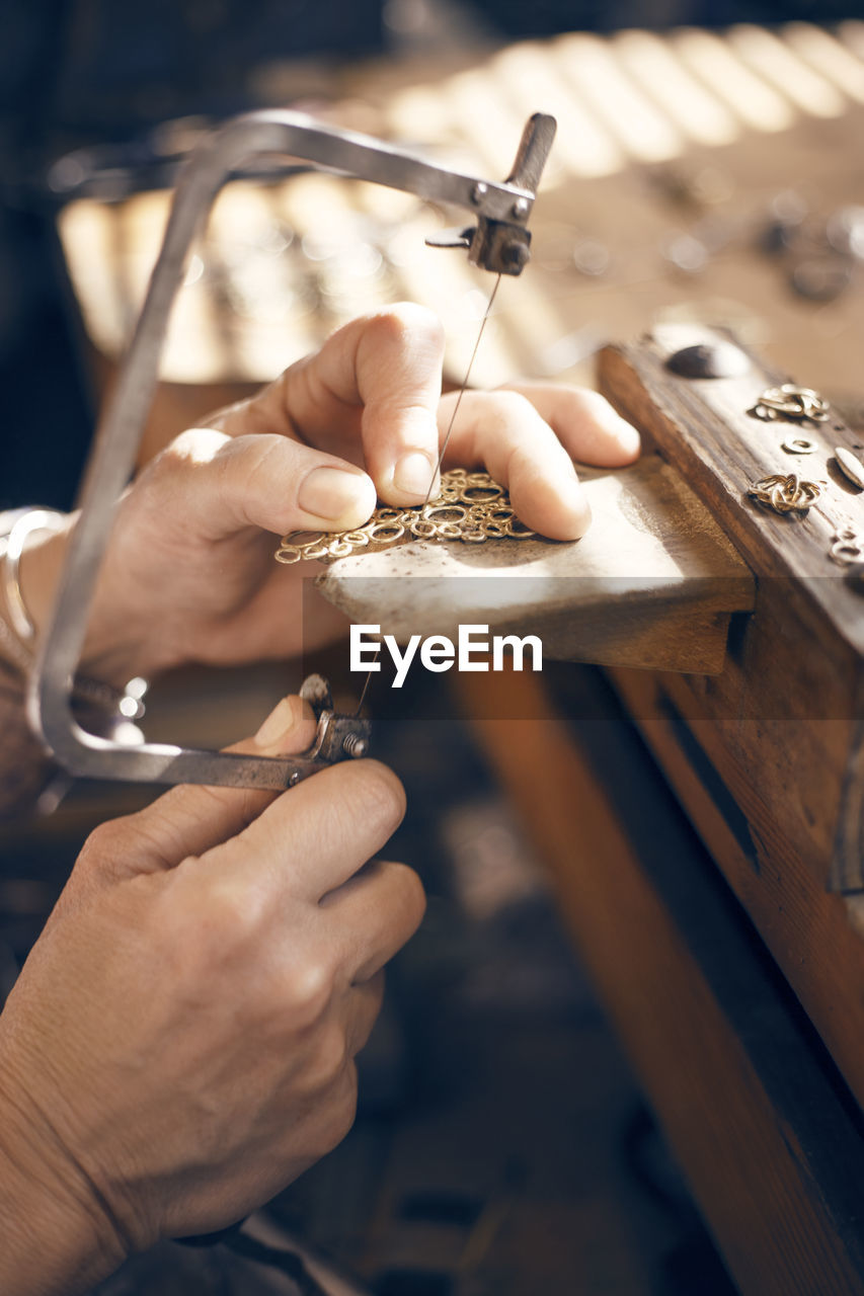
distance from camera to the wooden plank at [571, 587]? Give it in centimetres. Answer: 37.6 cm
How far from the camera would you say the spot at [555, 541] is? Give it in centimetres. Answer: 39.7 cm
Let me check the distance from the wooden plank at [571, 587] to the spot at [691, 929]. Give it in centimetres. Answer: 12.7 cm
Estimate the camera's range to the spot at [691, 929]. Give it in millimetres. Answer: 441 mm
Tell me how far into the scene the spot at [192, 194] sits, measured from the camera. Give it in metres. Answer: 0.322 m
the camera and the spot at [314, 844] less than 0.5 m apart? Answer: yes
